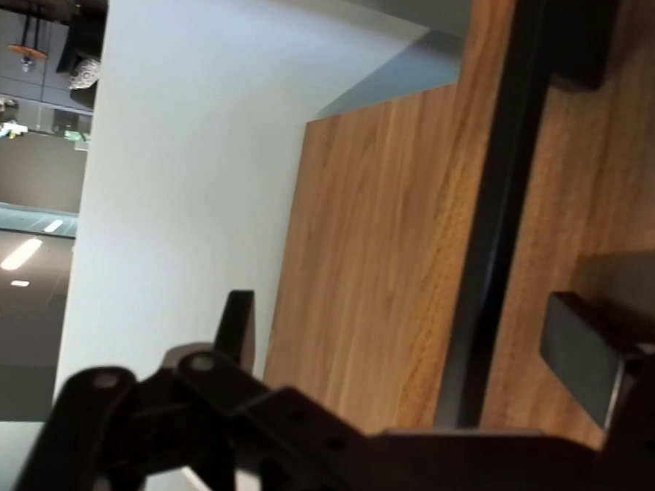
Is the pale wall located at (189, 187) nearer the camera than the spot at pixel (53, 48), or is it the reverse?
I'd say the pale wall located at (189, 187).
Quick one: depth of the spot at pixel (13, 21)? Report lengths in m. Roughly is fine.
I'd say 5.50m.
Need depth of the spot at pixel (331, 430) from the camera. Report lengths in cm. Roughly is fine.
I'd say 9cm.
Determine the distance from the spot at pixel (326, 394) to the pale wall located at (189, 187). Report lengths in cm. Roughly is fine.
It comes to 38cm.
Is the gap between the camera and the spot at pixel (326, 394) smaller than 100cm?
Yes.
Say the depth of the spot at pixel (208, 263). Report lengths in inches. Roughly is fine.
Close to 33in.
